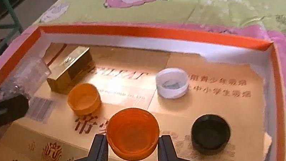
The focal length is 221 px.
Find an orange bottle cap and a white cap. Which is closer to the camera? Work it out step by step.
Orange bottle cap: at (133, 132), depth ≈ 12.3 cm
White cap: at (172, 82), depth ≈ 19.8 cm
Comparison: 12.3 < 19.8
Closer: orange bottle cap
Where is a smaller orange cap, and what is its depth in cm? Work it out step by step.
Location: (84, 97)
Endpoints: (69, 106), (98, 92)
Size in pixels = √((98 − 69)² + (106 − 92)²) = 32 px
Physical size ≈ 3.1 cm
Distance from the camera = focal length × physical size / size in pixels = 221 × 3.1 / 32 = 21.4 cm
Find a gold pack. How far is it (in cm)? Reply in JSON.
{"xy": [69, 73], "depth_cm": 23.0}
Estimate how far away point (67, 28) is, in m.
0.277
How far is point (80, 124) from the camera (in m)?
0.196
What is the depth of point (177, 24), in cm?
28.7
